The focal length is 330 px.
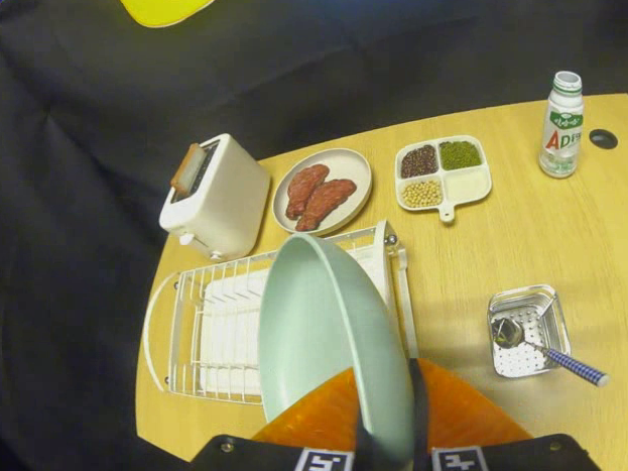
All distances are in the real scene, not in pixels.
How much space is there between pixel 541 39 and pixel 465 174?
0.43 metres

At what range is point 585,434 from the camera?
0.21 metres

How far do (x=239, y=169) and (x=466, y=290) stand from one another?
465mm

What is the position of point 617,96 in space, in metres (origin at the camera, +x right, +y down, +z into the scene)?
(0.616, -0.357, 0.416)

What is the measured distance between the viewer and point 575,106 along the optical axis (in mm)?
285

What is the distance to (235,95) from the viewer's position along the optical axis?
0.69 m

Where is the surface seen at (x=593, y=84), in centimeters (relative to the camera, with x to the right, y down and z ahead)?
(63.6, -43.6, 49.8)

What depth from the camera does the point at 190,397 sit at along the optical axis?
52.7cm

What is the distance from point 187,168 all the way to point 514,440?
605mm

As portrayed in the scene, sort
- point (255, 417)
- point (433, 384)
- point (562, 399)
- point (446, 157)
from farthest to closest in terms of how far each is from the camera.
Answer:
point (446, 157) > point (255, 417) > point (562, 399) > point (433, 384)

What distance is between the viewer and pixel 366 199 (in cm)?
54.5

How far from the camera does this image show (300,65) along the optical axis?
62.1 cm

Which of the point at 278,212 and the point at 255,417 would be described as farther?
the point at 278,212

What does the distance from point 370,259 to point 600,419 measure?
15.98 inches

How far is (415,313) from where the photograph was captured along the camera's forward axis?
0.41 metres

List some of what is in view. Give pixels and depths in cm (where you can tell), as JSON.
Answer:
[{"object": "pale green plate", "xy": [329, 332]}, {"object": "small metal basket", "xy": [528, 330], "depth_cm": 31.3}, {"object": "white bottle", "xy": [562, 125], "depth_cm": 31.6}, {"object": "white toaster", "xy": [215, 198], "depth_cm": 54.0}, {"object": "white wire dish rack", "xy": [218, 332]}]

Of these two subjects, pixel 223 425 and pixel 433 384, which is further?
pixel 223 425

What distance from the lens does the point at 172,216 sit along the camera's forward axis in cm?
52.3
